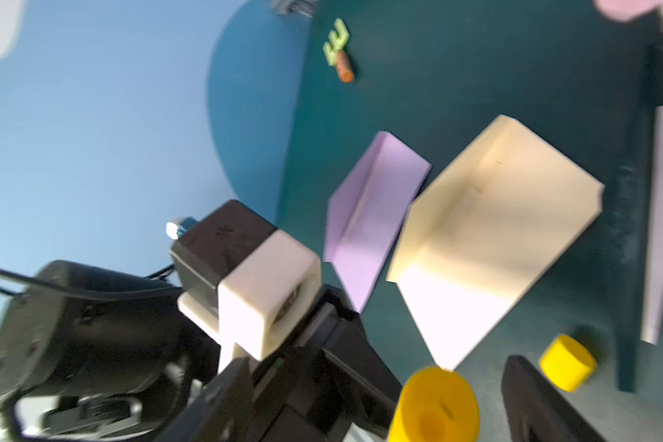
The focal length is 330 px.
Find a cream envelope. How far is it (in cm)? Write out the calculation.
Pixel: (493, 232)
Edge pixels: (409, 311), (559, 151)
Size in the image = √((559 − 409)² + (311 − 151)²) = 219 px
Actual size ≈ 22.1 cm
Distance = focal length × actual size / size in the image = 330 × 22.1 / 219 = 33.3 cm
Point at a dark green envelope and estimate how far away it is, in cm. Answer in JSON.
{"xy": [630, 222], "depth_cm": 23.2}
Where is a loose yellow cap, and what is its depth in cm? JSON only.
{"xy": [567, 370], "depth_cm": 22.8}
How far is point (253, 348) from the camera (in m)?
0.119
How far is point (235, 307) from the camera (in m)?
0.113
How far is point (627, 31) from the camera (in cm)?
25.5
